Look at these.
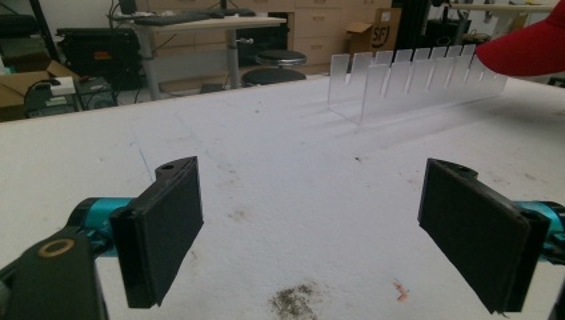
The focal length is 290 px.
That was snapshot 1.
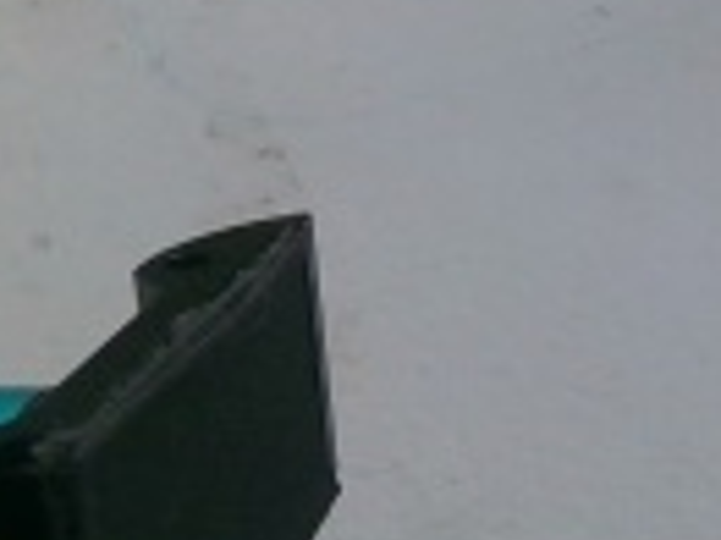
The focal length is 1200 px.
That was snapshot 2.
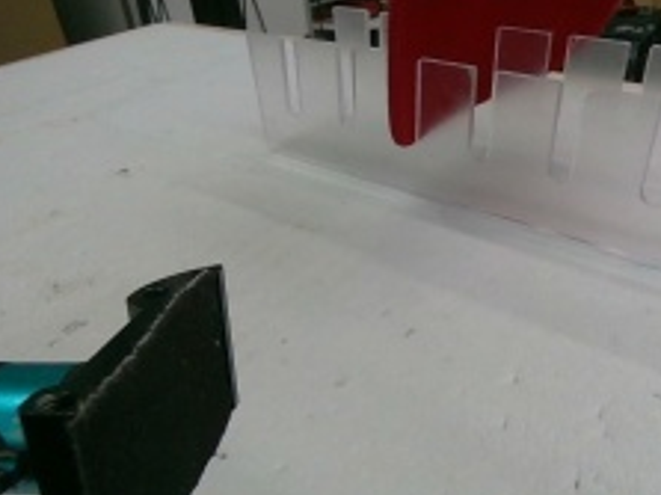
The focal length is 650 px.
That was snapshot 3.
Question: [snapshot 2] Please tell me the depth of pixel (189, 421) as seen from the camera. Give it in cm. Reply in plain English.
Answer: Measured from the camera, pixel (189, 421) is 8.4 cm away.

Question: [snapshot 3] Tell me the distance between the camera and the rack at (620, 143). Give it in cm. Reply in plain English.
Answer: Relative to the camera, the rack at (620, 143) sits at a depth of 22.4 cm.

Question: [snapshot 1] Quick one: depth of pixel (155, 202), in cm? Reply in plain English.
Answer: Pixel (155, 202) has a depth from the camera of 7.1 cm.

